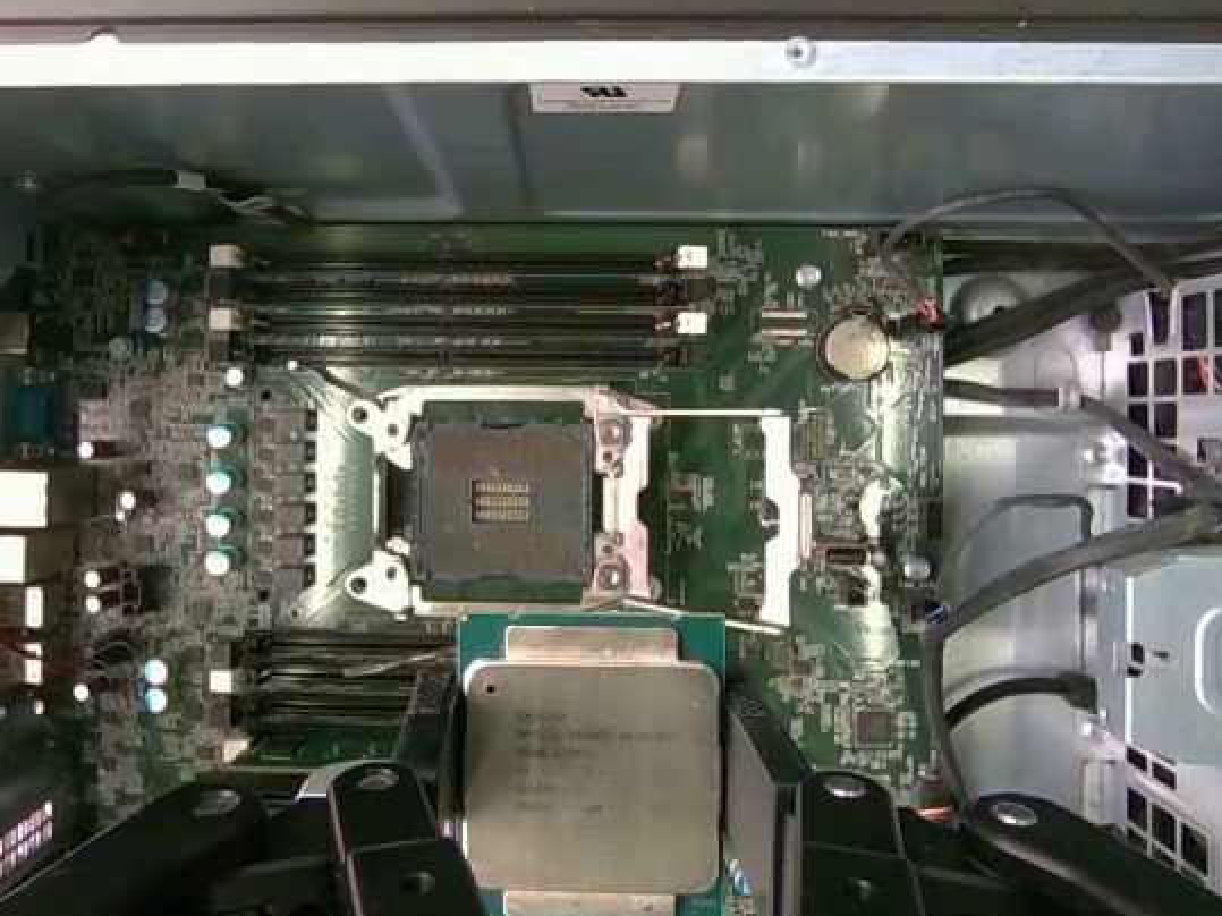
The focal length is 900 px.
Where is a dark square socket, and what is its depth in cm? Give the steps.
Position in the image: (502, 504)
Endpoints: (416, 502), (590, 502)
Apparent size = 590 − 416 = 174 px
True size ≈ 5.7 cm
Distance from the camera = focal length × true size ÷ apparent size = 900 × 5.7 ÷ 174 = 29.5 cm
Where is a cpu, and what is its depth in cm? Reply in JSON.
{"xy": [590, 772], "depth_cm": 14.5}
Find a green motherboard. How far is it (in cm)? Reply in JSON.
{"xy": [703, 527], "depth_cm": 29.6}
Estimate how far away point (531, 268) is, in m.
0.30
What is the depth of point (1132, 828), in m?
0.29
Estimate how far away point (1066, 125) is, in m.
0.19
